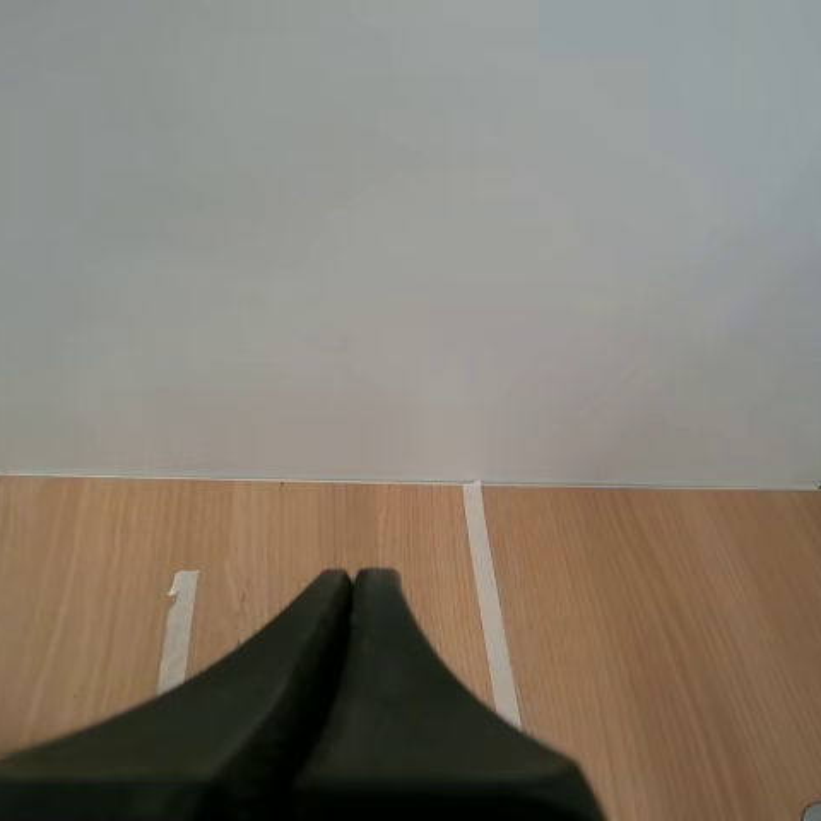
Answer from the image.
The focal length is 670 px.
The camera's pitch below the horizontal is 49°.
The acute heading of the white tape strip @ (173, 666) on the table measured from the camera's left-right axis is 85°.
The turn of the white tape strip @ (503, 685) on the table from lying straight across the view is 85°.
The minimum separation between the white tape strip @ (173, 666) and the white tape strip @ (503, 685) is 15.2 cm.
